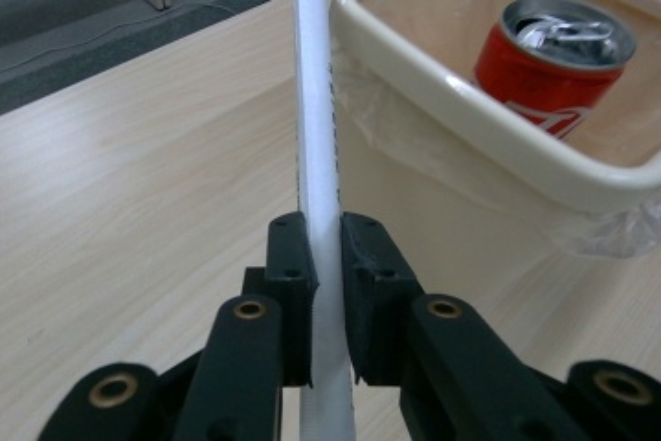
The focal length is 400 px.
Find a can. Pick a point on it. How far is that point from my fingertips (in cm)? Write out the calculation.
Where the fingertips would meet: pixel (325, 247), depth ≈ 11.4 cm
Can: pixel (555, 63), depth ≈ 15.7 cm
Forward = object depth - fingertip depth = 15.7 - 11.4 = 4.3 cm
Right of the fingertips ≈ 9.5 cm
Down from the fingertips ≈ -7.0 cm
Straight-line distance = √(forward² + right² + down²) = √(4.3² + 9.5² + (-7.0)²) = 12.6 cm
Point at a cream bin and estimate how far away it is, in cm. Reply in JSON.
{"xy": [492, 138], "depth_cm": 14.8}
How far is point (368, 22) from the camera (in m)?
0.169
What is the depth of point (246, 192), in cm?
30.8
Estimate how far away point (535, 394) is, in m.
0.052
